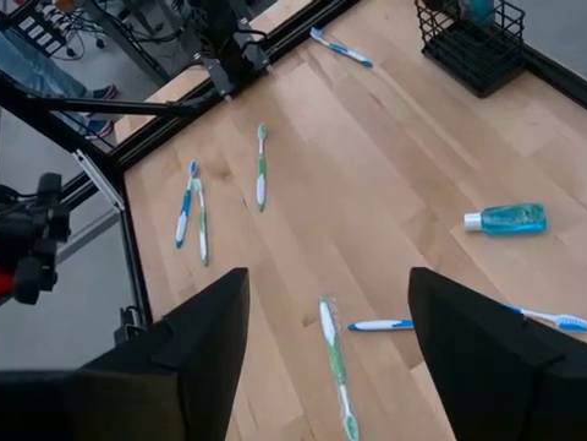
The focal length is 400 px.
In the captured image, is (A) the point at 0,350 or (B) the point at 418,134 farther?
(A) the point at 0,350

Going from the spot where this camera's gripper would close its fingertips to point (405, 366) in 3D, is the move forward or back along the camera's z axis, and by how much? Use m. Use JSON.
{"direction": "forward", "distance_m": 0.366}

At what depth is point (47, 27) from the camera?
1797 mm

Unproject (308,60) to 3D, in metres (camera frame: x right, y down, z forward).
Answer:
(0.031, -0.324, 0.801)

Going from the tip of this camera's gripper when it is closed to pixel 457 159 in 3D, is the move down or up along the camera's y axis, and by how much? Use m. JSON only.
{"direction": "up", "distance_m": 0.105}

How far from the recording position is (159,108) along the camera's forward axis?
82.6 cm

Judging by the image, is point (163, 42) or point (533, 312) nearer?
point (533, 312)

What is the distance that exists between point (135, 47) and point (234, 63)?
136.9cm

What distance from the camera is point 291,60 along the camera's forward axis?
2.707 ft

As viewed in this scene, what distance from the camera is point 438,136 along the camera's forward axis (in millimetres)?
596

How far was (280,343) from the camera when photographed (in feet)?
1.823

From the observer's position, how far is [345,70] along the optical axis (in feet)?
2.440

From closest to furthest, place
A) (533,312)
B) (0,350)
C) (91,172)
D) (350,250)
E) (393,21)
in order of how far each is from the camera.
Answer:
(533,312) → (350,250) → (393,21) → (91,172) → (0,350)

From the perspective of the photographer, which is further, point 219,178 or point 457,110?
point 219,178

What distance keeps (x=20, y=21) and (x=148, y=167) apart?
1455 mm

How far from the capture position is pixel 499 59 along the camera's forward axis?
0.589 m

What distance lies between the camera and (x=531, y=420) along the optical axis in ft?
0.199

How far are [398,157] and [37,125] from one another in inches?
26.25

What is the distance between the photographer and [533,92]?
0.562 m

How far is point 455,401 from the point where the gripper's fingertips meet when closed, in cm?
4.0

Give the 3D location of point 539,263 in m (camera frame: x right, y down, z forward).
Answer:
(0.291, 0.051, 0.463)

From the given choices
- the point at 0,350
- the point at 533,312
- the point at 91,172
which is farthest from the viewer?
the point at 0,350

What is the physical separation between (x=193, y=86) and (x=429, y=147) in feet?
1.908

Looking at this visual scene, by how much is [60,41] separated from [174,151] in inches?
58.62

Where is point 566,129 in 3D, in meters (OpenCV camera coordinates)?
(0.364, -0.121, 0.520)

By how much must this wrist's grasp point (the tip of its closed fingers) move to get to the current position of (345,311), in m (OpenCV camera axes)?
(0.059, 0.105, 0.427)

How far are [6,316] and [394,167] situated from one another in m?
2.482
